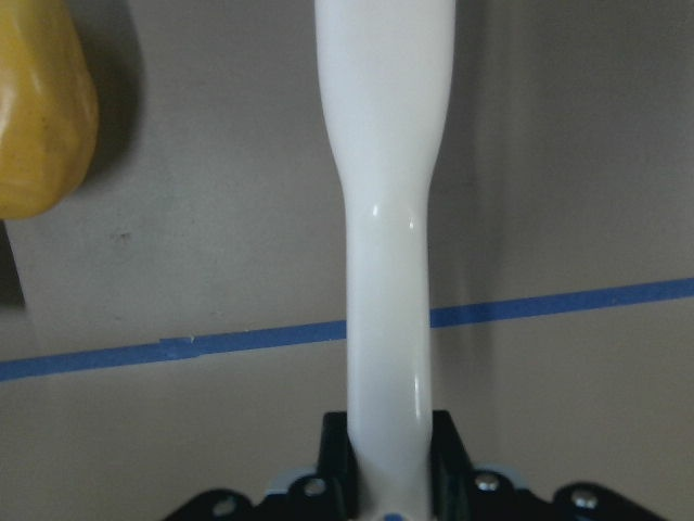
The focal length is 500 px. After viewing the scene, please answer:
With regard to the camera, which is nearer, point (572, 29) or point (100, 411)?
point (572, 29)

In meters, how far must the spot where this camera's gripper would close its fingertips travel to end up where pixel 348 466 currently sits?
0.03

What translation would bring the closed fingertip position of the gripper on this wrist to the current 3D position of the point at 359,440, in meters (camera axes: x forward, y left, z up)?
(-0.027, 0.009, 0.012)

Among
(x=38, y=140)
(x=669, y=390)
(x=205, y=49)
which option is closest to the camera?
(x=38, y=140)

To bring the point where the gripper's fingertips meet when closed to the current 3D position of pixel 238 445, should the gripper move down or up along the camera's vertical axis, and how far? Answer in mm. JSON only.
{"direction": "down", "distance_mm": 38}

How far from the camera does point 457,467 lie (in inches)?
4.87

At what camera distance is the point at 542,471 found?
271 millimetres

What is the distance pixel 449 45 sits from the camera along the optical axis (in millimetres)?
136

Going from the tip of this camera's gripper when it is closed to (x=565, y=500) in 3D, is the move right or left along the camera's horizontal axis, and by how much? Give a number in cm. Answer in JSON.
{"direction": "right", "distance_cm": 3.4}

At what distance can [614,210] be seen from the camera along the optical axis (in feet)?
0.77

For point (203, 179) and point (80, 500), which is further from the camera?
point (80, 500)

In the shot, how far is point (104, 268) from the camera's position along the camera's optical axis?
233 mm

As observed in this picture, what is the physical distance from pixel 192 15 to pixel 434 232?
13.9 cm

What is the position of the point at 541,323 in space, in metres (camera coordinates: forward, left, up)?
(0.248, -0.093, -0.033)

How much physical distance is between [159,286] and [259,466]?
0.358ft

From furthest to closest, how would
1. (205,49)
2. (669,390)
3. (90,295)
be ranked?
1. (669,390)
2. (90,295)
3. (205,49)

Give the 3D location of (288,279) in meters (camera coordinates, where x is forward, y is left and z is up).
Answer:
(0.237, 0.031, -0.011)

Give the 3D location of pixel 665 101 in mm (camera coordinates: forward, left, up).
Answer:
(221, -138, 69)

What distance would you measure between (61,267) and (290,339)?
0.365 feet

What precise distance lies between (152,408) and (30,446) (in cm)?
6.9

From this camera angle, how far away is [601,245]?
0.783 ft

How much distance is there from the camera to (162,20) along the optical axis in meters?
0.20

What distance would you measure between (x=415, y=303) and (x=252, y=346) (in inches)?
5.31

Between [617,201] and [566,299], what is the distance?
5.2cm

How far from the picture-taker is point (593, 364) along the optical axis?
25.5cm

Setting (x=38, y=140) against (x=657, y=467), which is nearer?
(x=38, y=140)

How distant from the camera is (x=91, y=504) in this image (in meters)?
0.27
